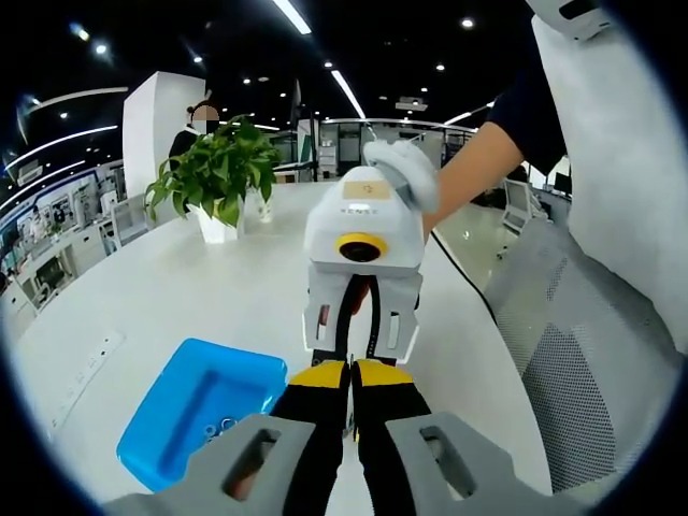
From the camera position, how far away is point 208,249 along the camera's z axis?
0.53 m

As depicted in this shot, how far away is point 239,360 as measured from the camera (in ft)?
0.60

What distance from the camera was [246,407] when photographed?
172 millimetres

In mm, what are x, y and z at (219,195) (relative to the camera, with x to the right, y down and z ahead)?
(-307, -151, 465)

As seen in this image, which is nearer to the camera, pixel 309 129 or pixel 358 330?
pixel 358 330

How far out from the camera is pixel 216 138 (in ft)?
1.52

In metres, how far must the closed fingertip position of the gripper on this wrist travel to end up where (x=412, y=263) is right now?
0.07

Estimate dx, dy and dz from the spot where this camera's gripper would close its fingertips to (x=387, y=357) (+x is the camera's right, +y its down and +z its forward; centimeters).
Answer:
(2.3, 0.8, 2.5)

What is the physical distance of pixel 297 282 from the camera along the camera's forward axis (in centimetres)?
39.0

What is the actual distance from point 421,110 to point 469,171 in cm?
608.7

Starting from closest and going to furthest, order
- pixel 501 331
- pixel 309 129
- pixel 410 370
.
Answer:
pixel 410 370
pixel 501 331
pixel 309 129

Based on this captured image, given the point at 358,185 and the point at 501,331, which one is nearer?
the point at 358,185

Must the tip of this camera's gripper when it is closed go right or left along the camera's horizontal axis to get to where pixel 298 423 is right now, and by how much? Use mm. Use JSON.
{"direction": "left", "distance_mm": 19}

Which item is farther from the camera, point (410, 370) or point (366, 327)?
point (366, 327)

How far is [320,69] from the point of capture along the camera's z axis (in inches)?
118.49

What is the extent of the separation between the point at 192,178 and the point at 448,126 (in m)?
6.33

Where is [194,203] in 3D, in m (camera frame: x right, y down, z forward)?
(-0.344, -0.122, 0.411)

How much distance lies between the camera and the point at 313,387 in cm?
8.0

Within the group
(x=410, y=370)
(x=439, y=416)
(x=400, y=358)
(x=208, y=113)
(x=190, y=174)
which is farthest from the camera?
(x=208, y=113)

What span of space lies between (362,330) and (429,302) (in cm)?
12.0

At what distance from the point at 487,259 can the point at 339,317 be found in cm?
277.1

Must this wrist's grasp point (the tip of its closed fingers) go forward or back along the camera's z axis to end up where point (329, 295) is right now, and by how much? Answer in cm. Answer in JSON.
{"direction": "forward", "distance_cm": 4.9}

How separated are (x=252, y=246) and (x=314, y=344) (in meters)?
0.45

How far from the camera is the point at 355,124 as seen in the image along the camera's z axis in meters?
4.89

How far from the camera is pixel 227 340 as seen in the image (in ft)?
0.84

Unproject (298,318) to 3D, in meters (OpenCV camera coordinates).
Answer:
(-0.070, 0.084, 0.305)

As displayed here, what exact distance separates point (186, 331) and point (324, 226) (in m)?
0.29
